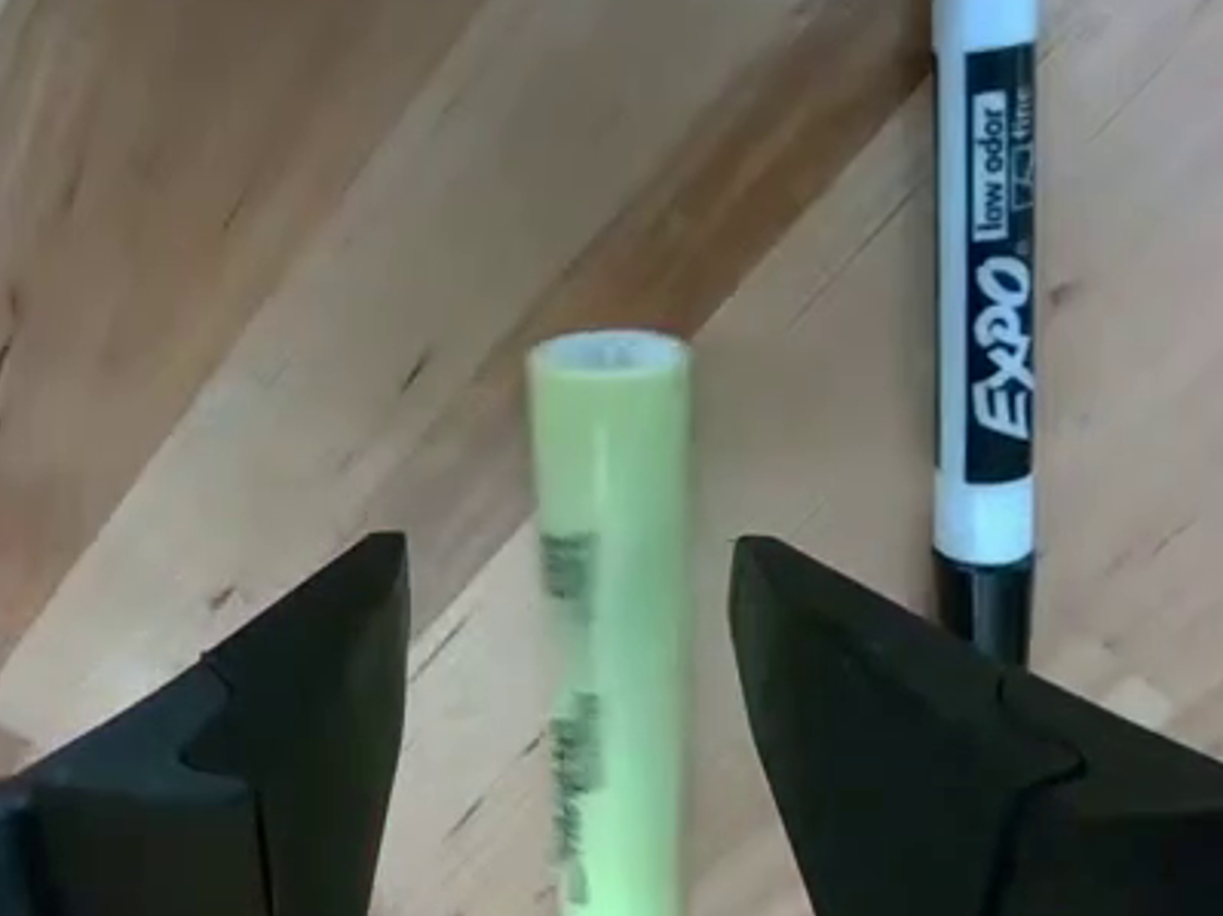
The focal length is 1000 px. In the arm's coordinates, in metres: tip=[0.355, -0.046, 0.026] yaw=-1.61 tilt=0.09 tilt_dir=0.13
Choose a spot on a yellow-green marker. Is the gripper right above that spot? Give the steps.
Yellow-green marker: at (611, 620)
Where the gripper would land: (584, 561)
Offset right in the picture ~ 0.003 m
Offset up in the picture ~ -0.008 m
Picture right, in the arm's axes = (cos(yaw), sin(yaw)) = (cos(-1.61), sin(-1.61)) = (-0.039, -0.999)
Picture up, in the arm's axes = (-sin(yaw), cos(yaw)) = (0.999, -0.039)
Move = offset right * picture right + offset up * picture up = 0.003 * (-0.039, -0.999) + (-0.008) * (0.999, -0.039) = (-0.008, -0.003) m
New position = tip + move = (0.355, -0.046) + (-0.008, -0.003) = (0.347, -0.049) m
Distance to move = sqrt((-0.008)**2 + (-0.003)**2) = 0.009 m
Lined up (within 0.02 m)? 0.009 < 0.02, so yes
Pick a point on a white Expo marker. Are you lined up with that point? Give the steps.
White Expo marker: at (982, 222)
Where the gripper would land: (584, 561)
Offset right in the picture ~ 0.042 m
Offset up in the picture ~ 0.040 m
Picture right, in the arm's axes = (cos(yaw), sin(yaw)) = (cos(-1.61), sin(-1.61)) = (-0.039, -0.999)
Picture up, in the arm's axes = (-sin(yaw), cos(yaw)) = (0.999, -0.039)
Move = offset right * picture right + offset up * picture up = 0.042 * (-0.039, -0.999) + 0.040 * (0.999, -0.039) = (0.038, -0.044) m
New position = tip + move = (0.355, -0.046) + (0.038, -0.044) = (0.393, -0.090) m
Distance to move = sqrt(0.038**2 + (-0.044)**2) = 0.058 m
Lined up (within 0.02 m)? 0.058 >= 0.02, so no
